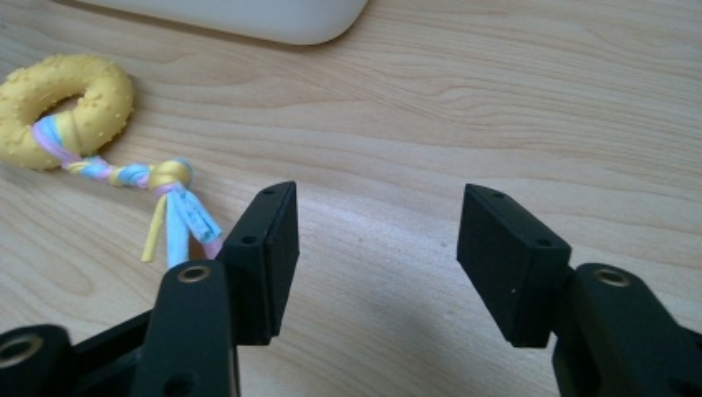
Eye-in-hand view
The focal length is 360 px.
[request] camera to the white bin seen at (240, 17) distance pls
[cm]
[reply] It's roughly 19.0 cm from the lens.
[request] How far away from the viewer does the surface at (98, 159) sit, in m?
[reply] 0.164 m from the camera.
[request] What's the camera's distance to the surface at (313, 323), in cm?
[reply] I'd say 13.3 cm.
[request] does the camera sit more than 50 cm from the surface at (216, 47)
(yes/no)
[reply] no
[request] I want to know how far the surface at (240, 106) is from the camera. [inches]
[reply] Looks like 7.4 in.
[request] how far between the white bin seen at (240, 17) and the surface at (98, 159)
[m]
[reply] About 0.100 m, straight-line.
